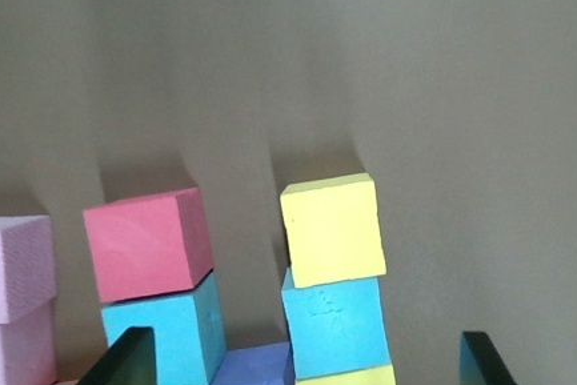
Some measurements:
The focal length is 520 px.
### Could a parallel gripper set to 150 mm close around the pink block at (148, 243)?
Yes.

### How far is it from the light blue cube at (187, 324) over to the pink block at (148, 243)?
About 56 mm.

